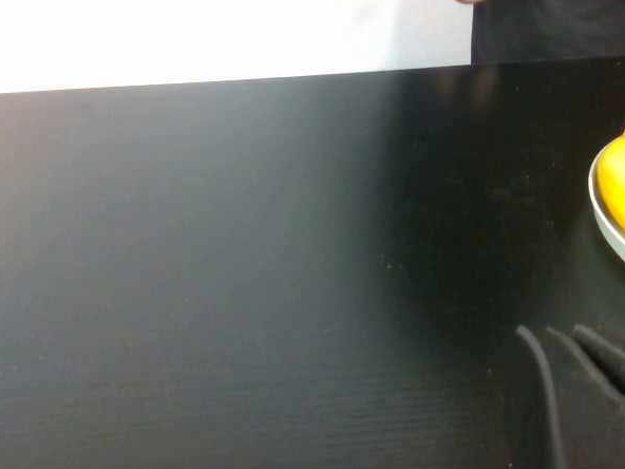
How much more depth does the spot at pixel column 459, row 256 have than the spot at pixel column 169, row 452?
69 mm

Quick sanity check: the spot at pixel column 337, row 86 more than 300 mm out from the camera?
yep

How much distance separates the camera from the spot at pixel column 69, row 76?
677 mm

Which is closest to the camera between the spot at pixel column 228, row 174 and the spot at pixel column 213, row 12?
the spot at pixel column 228, row 174

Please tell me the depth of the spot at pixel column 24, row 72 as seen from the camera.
674 mm

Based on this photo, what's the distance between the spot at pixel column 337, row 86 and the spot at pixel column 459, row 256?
229 mm

